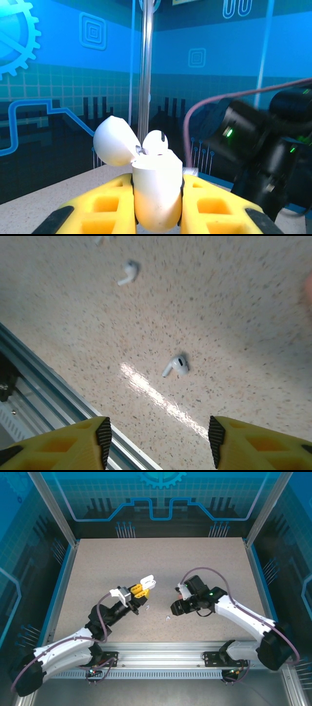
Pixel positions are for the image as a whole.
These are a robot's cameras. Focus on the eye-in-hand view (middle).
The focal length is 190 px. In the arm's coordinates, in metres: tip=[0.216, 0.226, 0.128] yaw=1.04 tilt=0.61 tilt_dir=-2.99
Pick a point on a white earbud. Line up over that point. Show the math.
White earbud: at (176, 364)
Where the gripper would land: (204, 387)
Gap right in the picture ~ -0.027 m
Gap up in the picture ~ 0.025 m
Picture right, in the arm's axes = (cos(yaw), sin(yaw)) = (cos(1.04), sin(1.04)) = (0.506, 0.862)
Picture up, in the arm's axes = (-sin(yaw), cos(yaw)) = (-0.862, 0.506)
Move = gap right * picture right + gap up * picture up = -0.027 * (0.506, 0.862) + 0.025 * (-0.862, 0.506) = (-0.035, -0.011) m
New position = tip + move = (0.216, 0.226) + (-0.035, -0.011) = (0.181, 0.215) m
Distance to move = sqrt((-0.035)**2 + (-0.011)**2) = 0.037 m
Lined up to begin with (within 0.02 m)? 0.037 >= 0.02, so no
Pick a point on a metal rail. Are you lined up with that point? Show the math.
Metal rail: at (44, 382)
Where the gripper would land: (204, 387)
Gap right in the picture ~ -0.266 m
Gap up in the picture ~ -0.010 m (as if seen from straight overhead; perspective puts the point's pixel above the landing spot)
Picture right, in the arm's axes = (cos(yaw), sin(yaw)) = (cos(1.04), sin(1.04)) = (0.506, 0.862)
Picture up, in the arm's axes = (-sin(yaw), cos(yaw)) = (-0.862, 0.506)
Move = gap right * picture right + gap up * picture up = -0.266 * (0.506, 0.862) + (-0.010) * (-0.862, 0.506) = (-0.126, -0.234) m
New position = tip + move = (0.216, 0.226) + (-0.126, -0.234) = (0.090, -0.008) m
Distance to move = sqrt((-0.126)**2 + (-0.234)**2) = 0.266 m
Lined up (within 0.02 m)? 0.266 >= 0.02, so no
